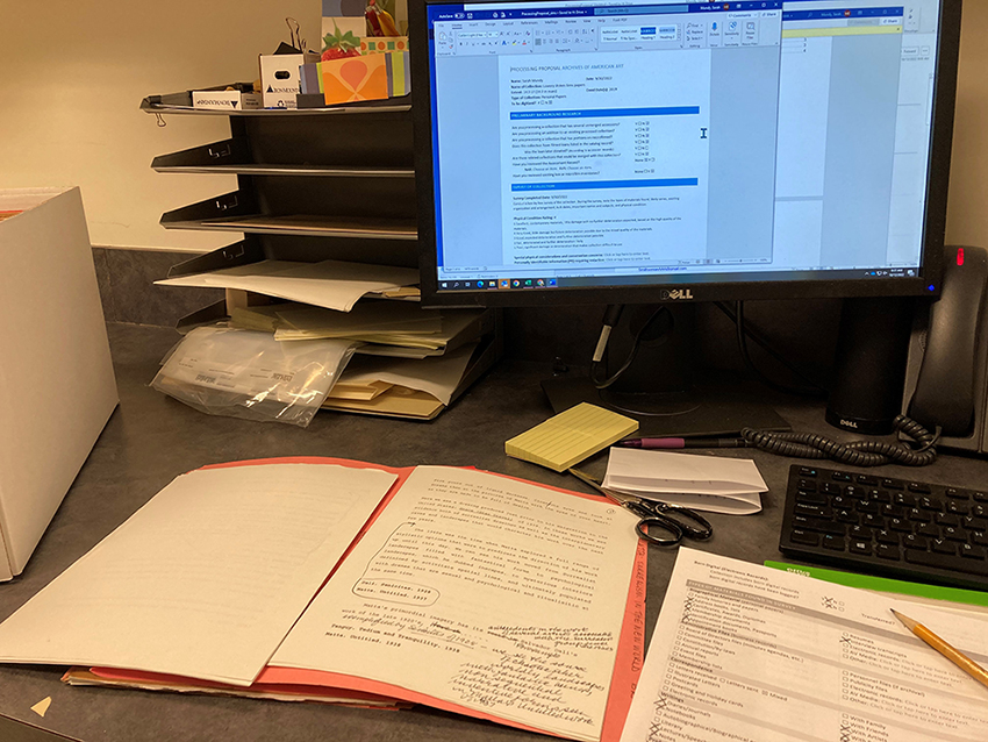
What's the camera's distance to the black cable at [854, 448]?
35.7 in.
